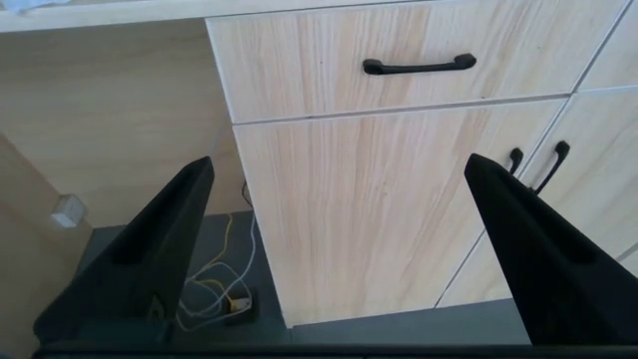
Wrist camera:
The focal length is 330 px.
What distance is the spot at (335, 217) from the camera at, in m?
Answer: approximately 0.614 m
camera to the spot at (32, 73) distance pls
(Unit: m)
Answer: approximately 0.758 m
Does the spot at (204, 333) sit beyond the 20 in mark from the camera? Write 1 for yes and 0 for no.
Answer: 1
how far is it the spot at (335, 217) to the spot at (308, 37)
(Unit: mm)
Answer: approximately 359 mm
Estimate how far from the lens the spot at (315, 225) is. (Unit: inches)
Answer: approximately 24.6 in
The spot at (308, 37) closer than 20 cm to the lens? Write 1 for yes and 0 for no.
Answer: 0
